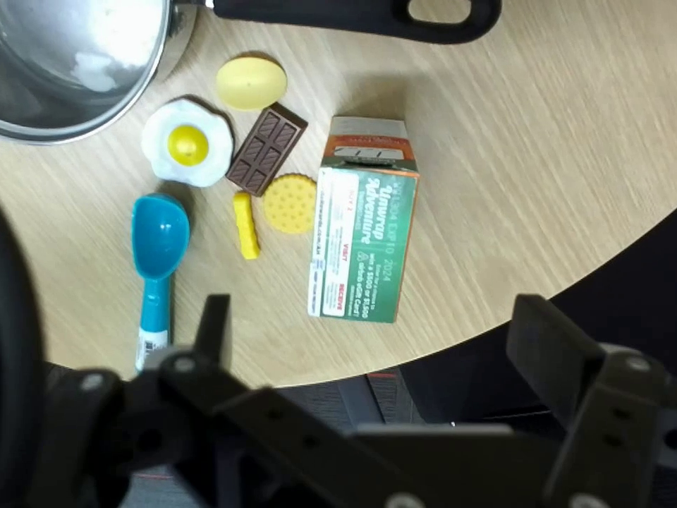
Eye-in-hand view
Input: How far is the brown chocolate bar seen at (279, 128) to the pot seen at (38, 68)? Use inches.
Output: Approx. 6.9 inches
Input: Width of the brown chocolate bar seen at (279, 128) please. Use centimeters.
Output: Approx. 3.1 centimeters
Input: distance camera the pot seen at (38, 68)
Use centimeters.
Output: Approx. 36.5 centimeters
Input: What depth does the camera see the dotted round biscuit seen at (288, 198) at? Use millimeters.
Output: Approx. 392 millimeters
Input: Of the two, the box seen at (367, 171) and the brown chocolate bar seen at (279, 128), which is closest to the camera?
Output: The box
